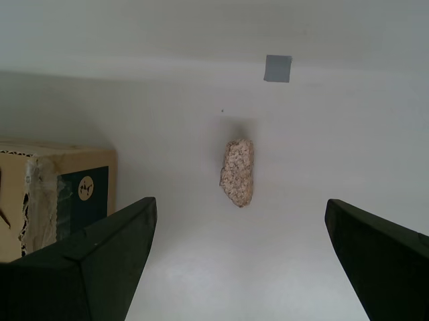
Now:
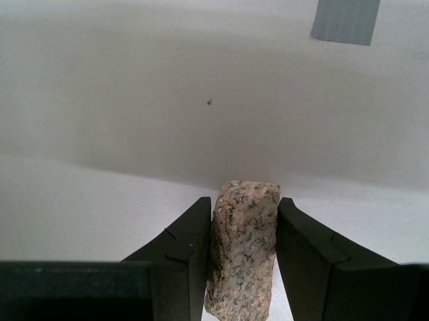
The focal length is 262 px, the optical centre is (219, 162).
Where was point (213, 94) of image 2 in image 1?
[223, 106]
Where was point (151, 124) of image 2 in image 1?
[196, 120]
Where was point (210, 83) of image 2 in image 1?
[222, 101]
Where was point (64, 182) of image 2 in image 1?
[156, 149]
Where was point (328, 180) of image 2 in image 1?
[277, 141]
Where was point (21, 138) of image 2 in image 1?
[137, 130]
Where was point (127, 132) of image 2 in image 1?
[186, 125]
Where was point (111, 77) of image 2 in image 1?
[179, 101]
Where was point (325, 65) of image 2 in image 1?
[271, 91]
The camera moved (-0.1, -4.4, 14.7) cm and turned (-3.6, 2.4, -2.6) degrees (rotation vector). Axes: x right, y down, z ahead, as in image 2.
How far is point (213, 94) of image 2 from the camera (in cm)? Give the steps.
In image 1: (223, 106)
Lens distortion: small
With the camera's turn undone = (223, 106) rotated by (3.6, -2.4, 2.6) degrees = (215, 89)
Disparity in y = 89 − 94 = -5 px, too small to triangulate
Depth ≈ 11.6 cm
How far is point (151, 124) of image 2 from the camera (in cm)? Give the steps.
In image 1: (196, 120)
Lens distortion: small
With the camera's turn undone = (196, 120) rotated by (3.6, -2.4, 2.6) degrees = (187, 101)
Disparity in x = 187 − 151 = 36 px
Pixels from centre = 187 − 219 = -32 px
Depth = (focal length × move right − pixels from centre × move ahead) / disparity = (262 × (-0.1) − (-32) × 14.7) / 36 = (-26.2 − (-470.4)) / 36 = 444.2 / 36 = 12.3 cm
